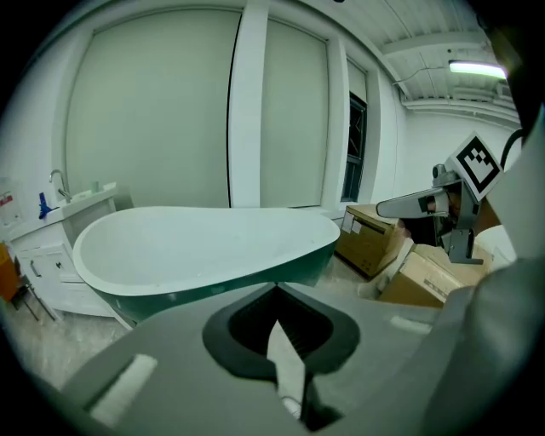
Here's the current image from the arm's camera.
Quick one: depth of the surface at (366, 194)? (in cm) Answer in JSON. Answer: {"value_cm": 162.0}
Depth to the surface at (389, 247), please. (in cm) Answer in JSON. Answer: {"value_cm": 76.3}
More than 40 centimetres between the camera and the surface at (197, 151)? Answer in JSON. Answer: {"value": true}
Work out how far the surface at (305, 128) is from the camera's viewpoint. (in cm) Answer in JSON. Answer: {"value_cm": 100.7}
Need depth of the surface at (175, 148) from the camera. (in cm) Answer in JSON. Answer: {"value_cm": 67.0}
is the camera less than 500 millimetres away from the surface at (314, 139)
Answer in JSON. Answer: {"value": false}
